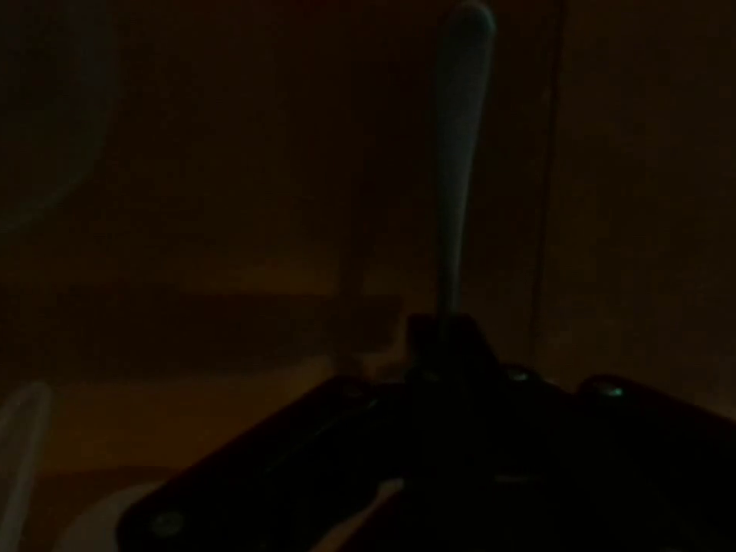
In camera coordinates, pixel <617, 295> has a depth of 192 millimeters.
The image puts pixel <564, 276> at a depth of 188 millimeters.
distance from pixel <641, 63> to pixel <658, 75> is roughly 7 millimeters
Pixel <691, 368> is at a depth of 207 millimeters.
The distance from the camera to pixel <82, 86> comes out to 154 millimeters.
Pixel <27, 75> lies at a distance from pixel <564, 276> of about 172 millimeters.
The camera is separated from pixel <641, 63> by 160 millimeters.
